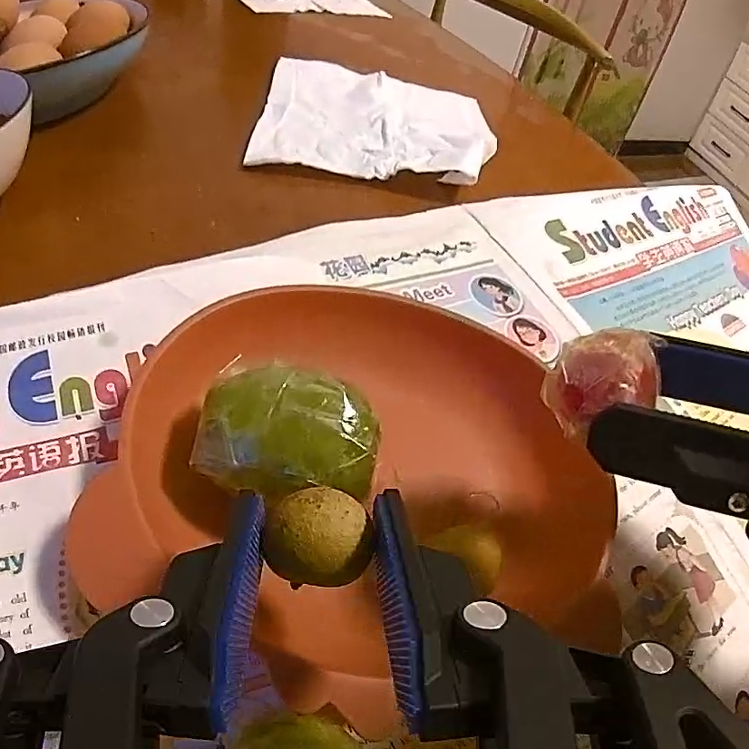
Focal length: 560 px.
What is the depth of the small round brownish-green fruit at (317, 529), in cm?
11.9
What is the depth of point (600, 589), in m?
0.142
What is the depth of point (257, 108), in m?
0.341
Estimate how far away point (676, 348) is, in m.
0.134
